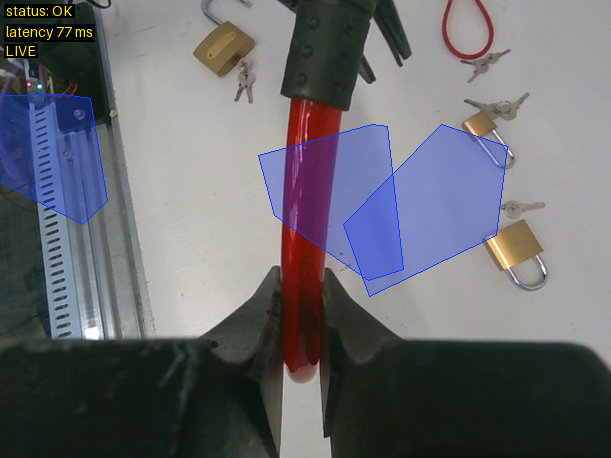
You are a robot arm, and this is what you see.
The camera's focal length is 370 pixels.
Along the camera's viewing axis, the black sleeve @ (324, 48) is 8.9 centimetres out.
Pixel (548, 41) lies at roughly 45.3 centimetres from the camera.
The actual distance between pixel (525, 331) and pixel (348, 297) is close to 36.2 centimetres.
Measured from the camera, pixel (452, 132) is 44.1 centimetres away.
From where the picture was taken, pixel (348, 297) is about 10.8 centimetres away.
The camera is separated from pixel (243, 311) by 9.7 centimetres.
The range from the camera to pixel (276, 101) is 47.4 centimetres.
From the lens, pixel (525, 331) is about 38.5 centimetres away.
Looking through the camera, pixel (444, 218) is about 41.9 centimetres away.
